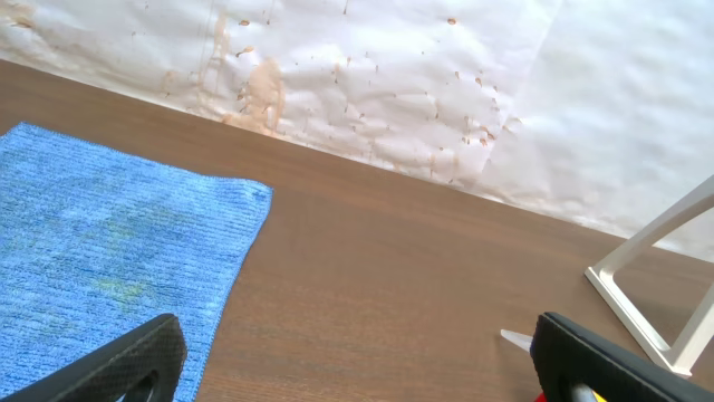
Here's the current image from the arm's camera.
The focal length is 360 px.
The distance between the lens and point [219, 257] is 13.3 inches.
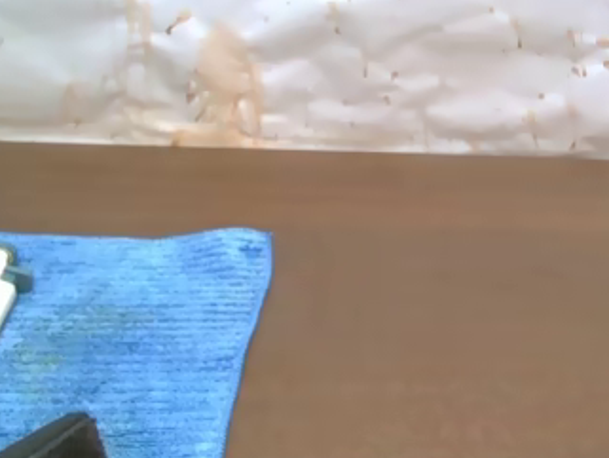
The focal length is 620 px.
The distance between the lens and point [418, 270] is 17.2 inches.
